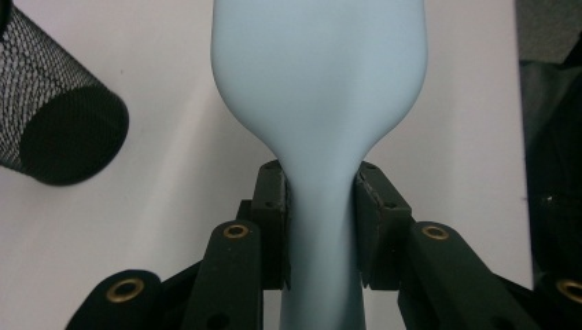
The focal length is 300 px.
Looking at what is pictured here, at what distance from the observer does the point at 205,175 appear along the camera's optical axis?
20.5 cm

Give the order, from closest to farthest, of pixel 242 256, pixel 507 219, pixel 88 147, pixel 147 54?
pixel 242 256 < pixel 507 219 < pixel 88 147 < pixel 147 54

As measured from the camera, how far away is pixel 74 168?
7.90 inches

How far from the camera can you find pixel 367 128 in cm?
7.9

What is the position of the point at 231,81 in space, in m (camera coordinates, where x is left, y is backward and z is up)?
(0.016, -0.079, 0.022)

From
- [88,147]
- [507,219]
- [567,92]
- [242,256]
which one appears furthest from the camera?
[567,92]

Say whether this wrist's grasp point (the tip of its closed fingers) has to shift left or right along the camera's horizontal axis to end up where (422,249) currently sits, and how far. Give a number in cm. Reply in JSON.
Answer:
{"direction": "right", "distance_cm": 1.9}

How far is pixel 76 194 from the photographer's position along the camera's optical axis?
211 mm

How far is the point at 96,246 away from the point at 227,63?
0.590 feet

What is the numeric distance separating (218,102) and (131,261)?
0.12 metres

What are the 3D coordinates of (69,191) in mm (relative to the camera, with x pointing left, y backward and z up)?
(159, -212, -19)

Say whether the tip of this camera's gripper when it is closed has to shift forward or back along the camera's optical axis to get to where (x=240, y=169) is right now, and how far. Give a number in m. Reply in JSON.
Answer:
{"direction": "forward", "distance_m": 0.089}

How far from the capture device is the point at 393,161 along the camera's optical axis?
0.19 metres

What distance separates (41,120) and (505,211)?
0.27m

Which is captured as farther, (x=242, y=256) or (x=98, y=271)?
(x=98, y=271)

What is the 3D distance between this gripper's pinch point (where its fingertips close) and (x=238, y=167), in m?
0.10

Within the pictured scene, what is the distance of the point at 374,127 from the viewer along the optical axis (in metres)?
0.08

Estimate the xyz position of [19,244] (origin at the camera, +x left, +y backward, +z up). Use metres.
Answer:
(0.185, -0.202, -0.054)

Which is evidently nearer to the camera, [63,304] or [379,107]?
[379,107]

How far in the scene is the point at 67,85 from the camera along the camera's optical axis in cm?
17.3

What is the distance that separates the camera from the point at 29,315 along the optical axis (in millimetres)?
184

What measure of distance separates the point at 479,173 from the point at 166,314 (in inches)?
7.45

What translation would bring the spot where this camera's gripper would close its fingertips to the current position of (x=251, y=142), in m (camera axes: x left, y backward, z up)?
(0.037, -0.096, 0.023)

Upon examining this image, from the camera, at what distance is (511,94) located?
0.656 feet

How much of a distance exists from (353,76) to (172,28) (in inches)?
9.48

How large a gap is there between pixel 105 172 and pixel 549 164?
0.39 meters

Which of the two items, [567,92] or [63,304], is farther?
[567,92]
